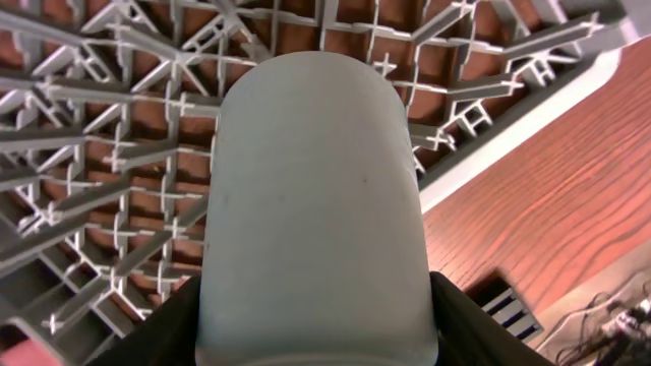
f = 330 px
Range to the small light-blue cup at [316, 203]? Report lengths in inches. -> 3.0 inches
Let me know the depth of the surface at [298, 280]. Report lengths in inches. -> 2.7 inches
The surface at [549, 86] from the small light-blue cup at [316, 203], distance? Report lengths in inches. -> 10.7 inches
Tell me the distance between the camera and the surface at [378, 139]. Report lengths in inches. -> 3.6 inches
